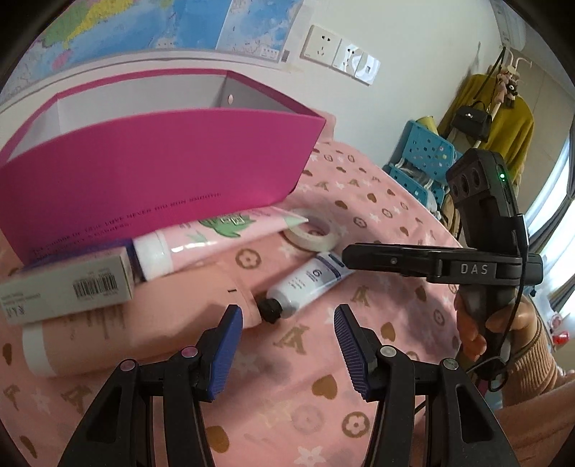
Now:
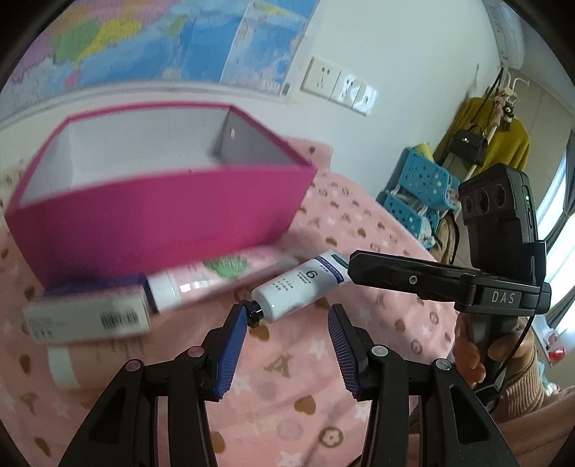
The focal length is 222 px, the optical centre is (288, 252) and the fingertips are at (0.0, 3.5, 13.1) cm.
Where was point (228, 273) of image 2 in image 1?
[227, 230]
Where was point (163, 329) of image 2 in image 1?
[149, 299]
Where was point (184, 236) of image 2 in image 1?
[177, 191]
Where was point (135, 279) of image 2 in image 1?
[120, 243]
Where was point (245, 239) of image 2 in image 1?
[247, 199]
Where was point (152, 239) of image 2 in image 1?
[142, 197]
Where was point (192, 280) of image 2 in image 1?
[186, 241]
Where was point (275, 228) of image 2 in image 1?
[280, 187]
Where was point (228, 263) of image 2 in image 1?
[227, 220]
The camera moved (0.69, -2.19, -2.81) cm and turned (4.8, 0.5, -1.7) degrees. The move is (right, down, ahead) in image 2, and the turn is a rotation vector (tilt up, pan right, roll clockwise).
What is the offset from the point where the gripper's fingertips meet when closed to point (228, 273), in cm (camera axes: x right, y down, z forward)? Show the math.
Match in image 1: (227, 230)
Lens distortion: small
Corrected for the turn = (227, 230) rotated by (-4.8, -0.5, 1.7) degrees = (226, 247)
Disparity in y = 247 - 273 = -26 px
Pixels from centre = 247 - 252 = -5 px
Depth = (focal length × move down - pixels from centre × move ahead) / disparity = (222 × (-2.19) - (-5) × (-2.81)) / (-26) = (-486.18 - 14.05) / (-26) = -500.23 / (-26) = 19.2 cm
Right of the camera ≈ -5.4 cm
Down from the camera ≈ 1.8 cm
From the fingertips = (right, down, depth) - fingertips = (-5.4, 1.8, 19.2) - (0.0, 3.5, 13.1) = (-5.4, -1.7, 6.1) cm
Would the fingertips close on that exact spot? no
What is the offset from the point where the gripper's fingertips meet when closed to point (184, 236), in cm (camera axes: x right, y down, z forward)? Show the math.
Match in image 1: (177, 191)
Lens distortion: too large to triangulate
Depth by eye ≈ 17.9 cm
Right of the camera ≈ -9.1 cm
Down from the camera ≈ -1.5 cm
From the fingertips = (right, down, depth) - fingertips = (-9.1, -1.5, 17.9) - (0.0, 3.5, 13.1) = (-9.1, -5.0, 4.8) cm
Would the fingertips close on that exact spot? no
